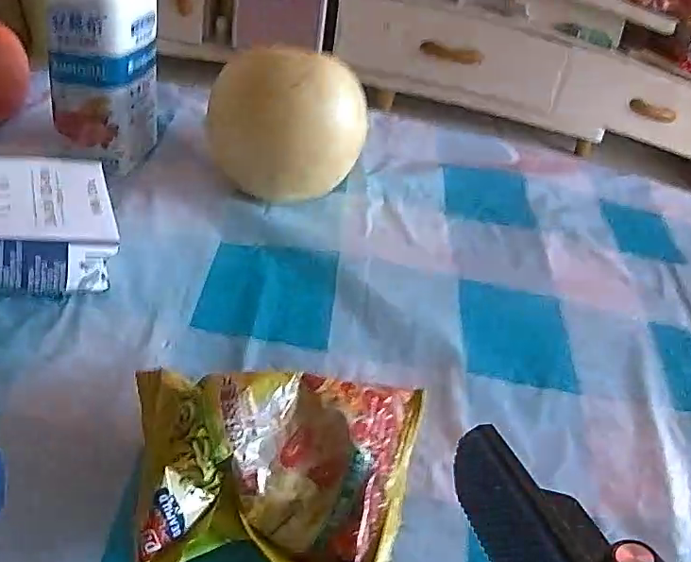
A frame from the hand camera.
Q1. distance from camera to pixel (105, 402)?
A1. approximately 187 millimeters

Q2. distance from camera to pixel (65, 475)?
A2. approximately 163 millimeters

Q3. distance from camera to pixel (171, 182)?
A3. approximately 288 millimeters

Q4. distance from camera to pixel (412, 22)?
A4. approximately 1211 millimeters

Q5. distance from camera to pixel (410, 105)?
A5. approximately 1391 millimeters

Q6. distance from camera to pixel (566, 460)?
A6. approximately 204 millimeters

